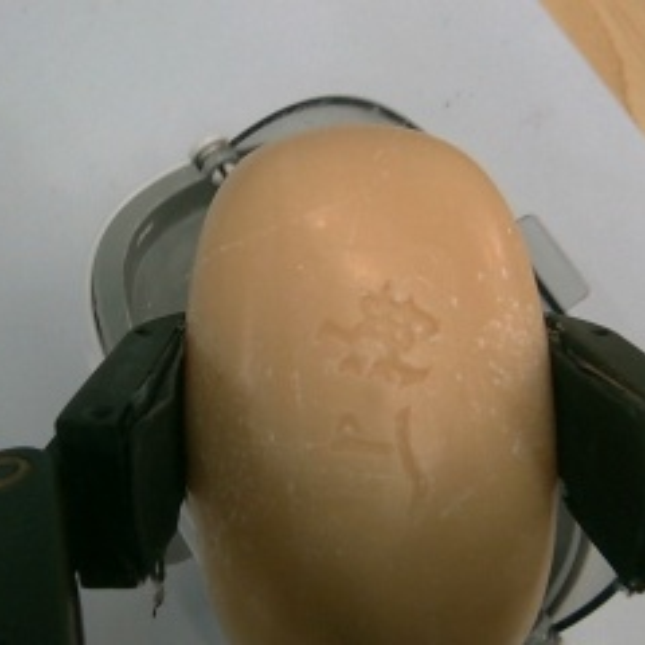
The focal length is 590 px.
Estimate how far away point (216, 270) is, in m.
0.078
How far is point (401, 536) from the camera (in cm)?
6.7
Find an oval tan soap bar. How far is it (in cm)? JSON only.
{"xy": [369, 417], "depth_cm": 6.8}
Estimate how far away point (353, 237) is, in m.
0.073
